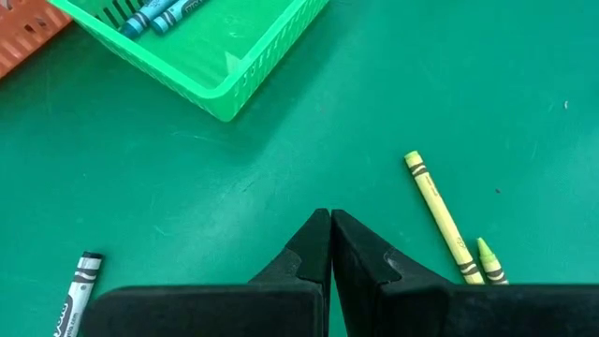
Query: More than 7 cm between the camera and point <255, 271>? (yes/no)
Result: yes
Query: Say how much deeper point <478, 35> sits than point <222, 116>. Tell me briefly.
Result: The depth of point <478, 35> exceeds that of point <222, 116> by 5.7 cm.
Query: How far away does point <422, 151> sit from the point where this was shot? Tell me briefly.
Result: The estimated depth of point <422, 151> from the camera is 19.6 cm.
Query: What is the depth value of point <539, 255>? Tell me briefly.
Result: From where the picture was taken, point <539, 255> is about 18.5 cm away.
